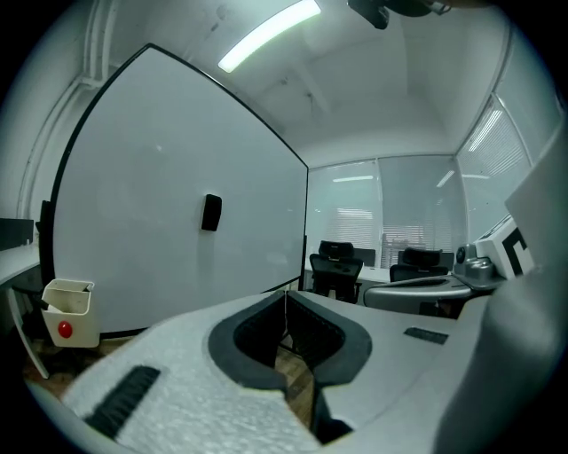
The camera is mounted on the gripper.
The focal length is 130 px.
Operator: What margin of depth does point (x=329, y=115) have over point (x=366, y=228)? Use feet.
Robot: 1.3
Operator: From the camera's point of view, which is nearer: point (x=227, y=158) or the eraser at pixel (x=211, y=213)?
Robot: eraser at pixel (x=211, y=213)
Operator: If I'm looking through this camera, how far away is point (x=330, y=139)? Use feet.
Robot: 6.8
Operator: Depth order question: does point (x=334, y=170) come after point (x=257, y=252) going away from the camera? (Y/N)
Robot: Y
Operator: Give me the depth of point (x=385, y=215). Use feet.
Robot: 5.0
